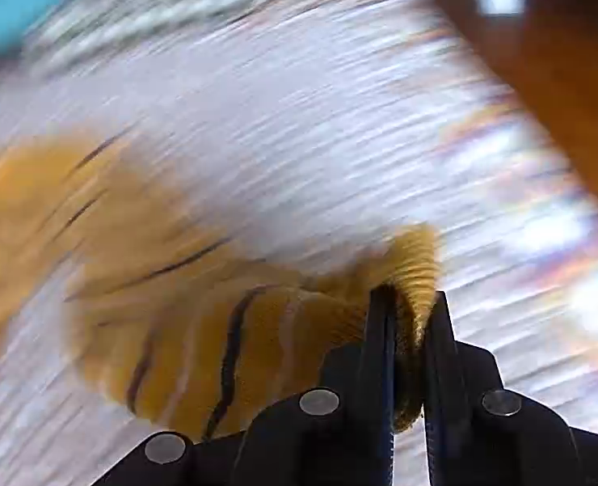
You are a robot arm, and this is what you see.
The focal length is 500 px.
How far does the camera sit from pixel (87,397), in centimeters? I'd say 27.2 centimeters.
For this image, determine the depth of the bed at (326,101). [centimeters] The depth is 49.7 centimeters.
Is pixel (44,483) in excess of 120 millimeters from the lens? Yes
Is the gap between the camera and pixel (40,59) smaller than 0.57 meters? No
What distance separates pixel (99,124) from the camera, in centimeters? Close to 54.8 centimeters.
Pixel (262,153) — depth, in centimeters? The depth is 43.9 centimeters.
